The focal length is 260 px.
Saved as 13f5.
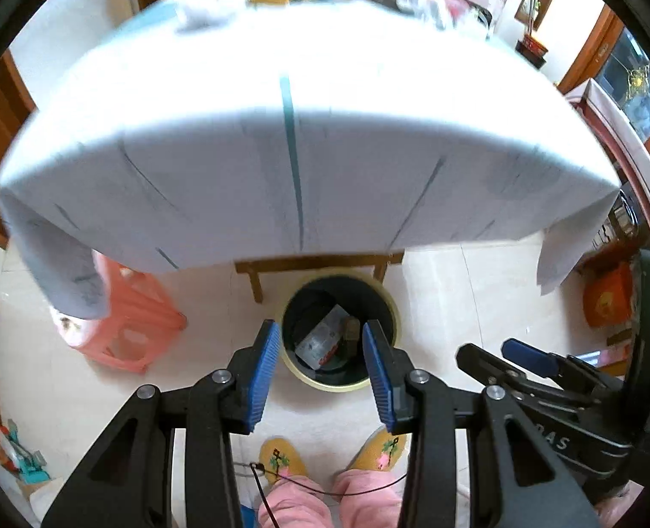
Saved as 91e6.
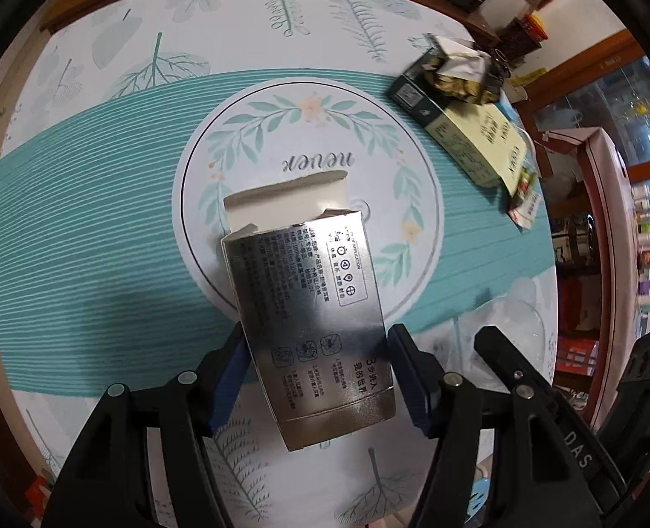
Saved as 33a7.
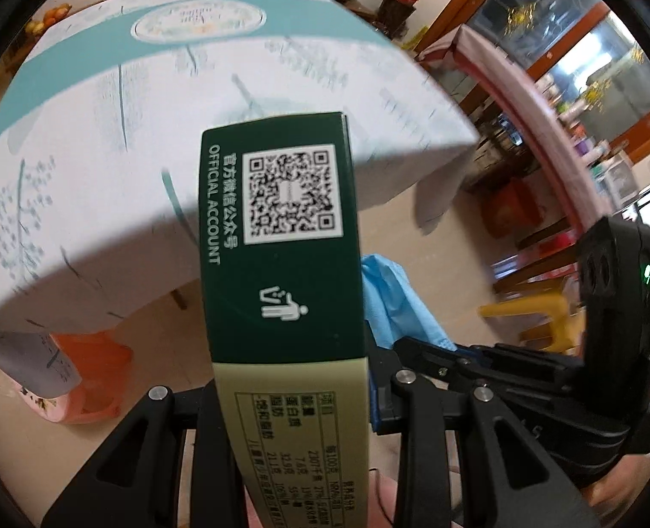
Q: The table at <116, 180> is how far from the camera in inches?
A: Depth: 5.1 inches.
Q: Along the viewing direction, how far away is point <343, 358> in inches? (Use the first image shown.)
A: 25.3 inches.
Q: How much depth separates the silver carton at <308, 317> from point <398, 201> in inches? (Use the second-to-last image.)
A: By about 3.4 inches.
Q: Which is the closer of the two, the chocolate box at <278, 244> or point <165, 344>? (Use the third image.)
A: That would be the chocolate box at <278, 244>.
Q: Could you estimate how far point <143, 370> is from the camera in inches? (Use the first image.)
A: Around 23.4 inches.
